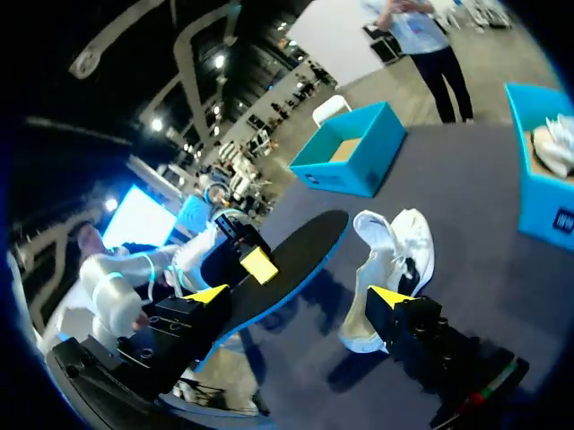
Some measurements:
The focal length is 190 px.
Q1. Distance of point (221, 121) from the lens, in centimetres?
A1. 604 centimeters.

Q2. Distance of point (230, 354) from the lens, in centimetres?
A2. 169 centimeters.

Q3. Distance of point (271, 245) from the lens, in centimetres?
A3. 80 centimeters.

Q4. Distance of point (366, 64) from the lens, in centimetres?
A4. 370 centimeters.

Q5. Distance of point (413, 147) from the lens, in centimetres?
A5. 48 centimeters.

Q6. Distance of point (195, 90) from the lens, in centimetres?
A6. 479 centimeters.

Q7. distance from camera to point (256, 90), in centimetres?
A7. 599 centimeters.

